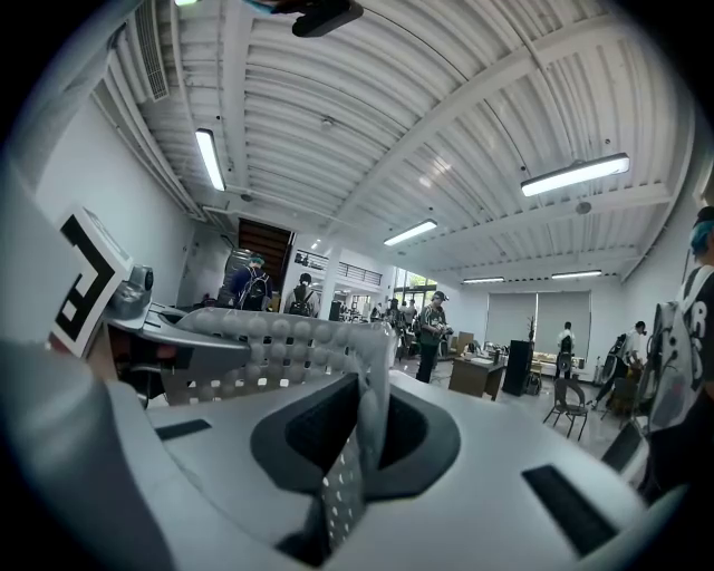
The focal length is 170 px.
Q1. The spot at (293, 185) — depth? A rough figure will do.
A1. 2.3 m

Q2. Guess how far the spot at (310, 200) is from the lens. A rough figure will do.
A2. 2.6 m

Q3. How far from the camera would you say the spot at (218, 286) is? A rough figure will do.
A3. 4.1 m

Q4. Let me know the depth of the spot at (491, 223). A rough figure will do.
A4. 2.1 m

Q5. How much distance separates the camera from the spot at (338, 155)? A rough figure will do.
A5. 1.7 m

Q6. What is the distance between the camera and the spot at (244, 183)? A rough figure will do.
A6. 2.1 m

